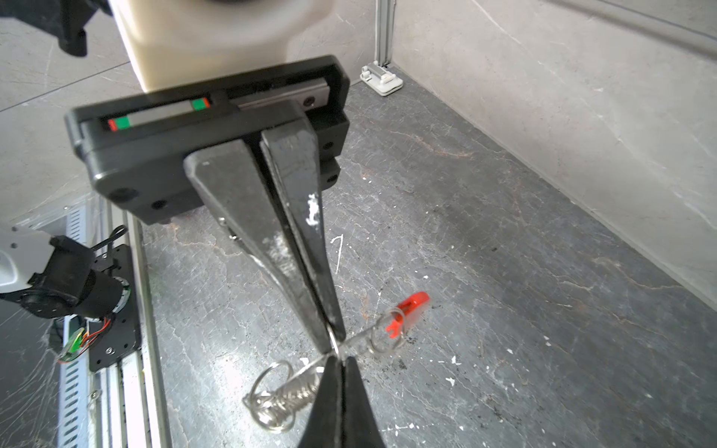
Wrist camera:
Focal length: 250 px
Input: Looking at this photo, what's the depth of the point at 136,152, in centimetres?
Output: 8.0 centimetres.
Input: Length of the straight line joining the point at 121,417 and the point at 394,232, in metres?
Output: 0.471 metres.
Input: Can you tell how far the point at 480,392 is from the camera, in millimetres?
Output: 320 millimetres.
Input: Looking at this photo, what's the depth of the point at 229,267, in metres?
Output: 0.443 metres.
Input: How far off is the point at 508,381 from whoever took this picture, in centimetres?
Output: 32.3 centimetres.
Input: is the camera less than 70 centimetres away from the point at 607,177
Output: Yes.
